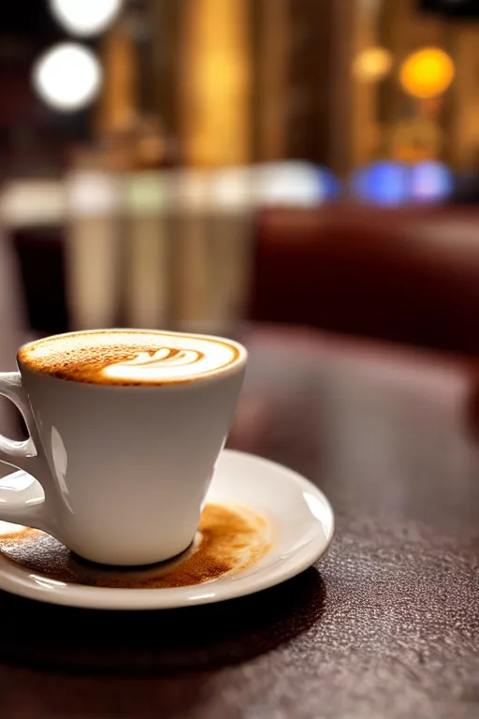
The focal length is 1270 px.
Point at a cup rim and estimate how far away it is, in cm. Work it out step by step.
Location: (143, 387)
Edges: (18, 360), (246, 360)
Apparent size = 246 − 18 = 228 px
Real size ≈ 8.3 cm
Depth = focal length × real size / apparent size = 1270 × 8.3 / 228 = 46.2 cm
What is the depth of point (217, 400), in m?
0.461
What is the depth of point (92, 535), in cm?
46.2
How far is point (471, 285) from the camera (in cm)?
66.0
